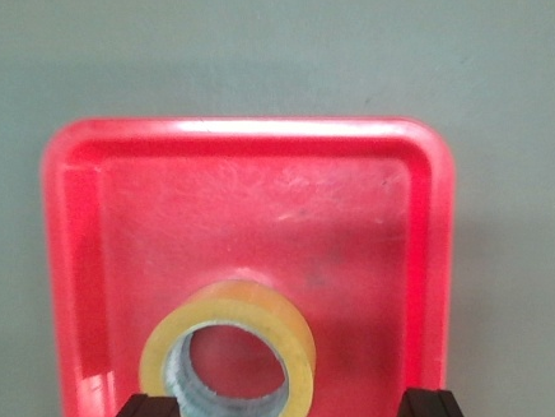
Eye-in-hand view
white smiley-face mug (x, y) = No white smiley-face mug in this image.
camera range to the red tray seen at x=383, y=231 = 33.7 centimeters.
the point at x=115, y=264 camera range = 36.3 centimeters.
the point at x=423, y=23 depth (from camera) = 32.3 centimeters.
